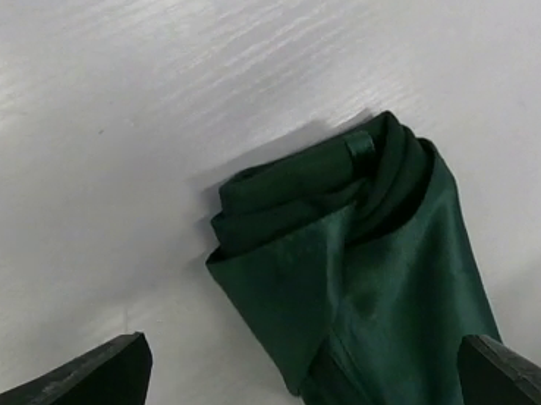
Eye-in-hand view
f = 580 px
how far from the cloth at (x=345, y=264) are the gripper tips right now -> 5.0 cm.
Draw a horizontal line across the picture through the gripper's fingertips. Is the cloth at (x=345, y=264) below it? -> No.
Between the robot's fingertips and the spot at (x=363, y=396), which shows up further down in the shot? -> The spot at (x=363, y=396).
